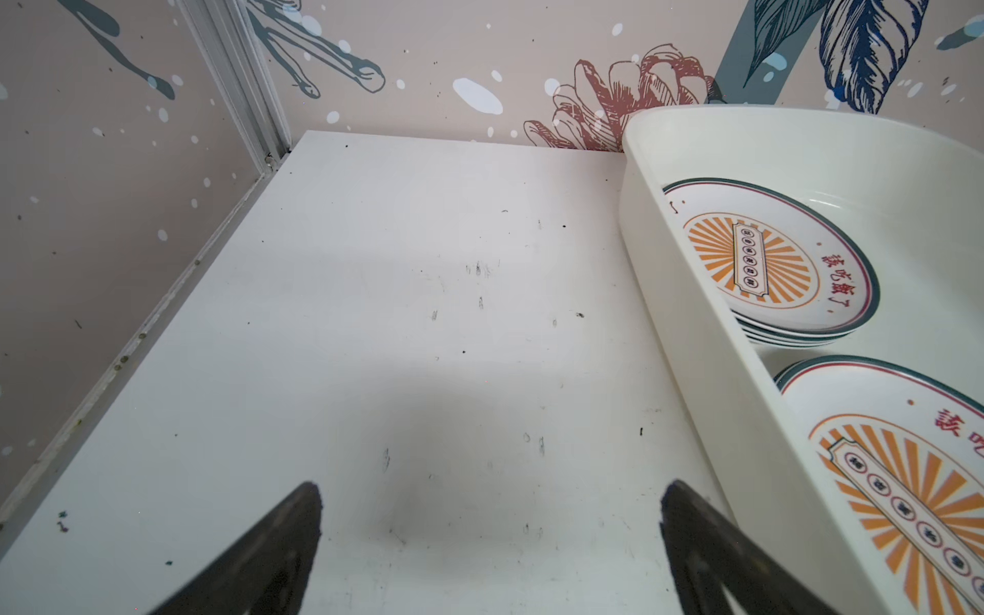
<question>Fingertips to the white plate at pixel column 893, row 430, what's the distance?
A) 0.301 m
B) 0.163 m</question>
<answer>A</answer>
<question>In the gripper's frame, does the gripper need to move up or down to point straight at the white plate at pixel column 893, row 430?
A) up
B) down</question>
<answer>B</answer>
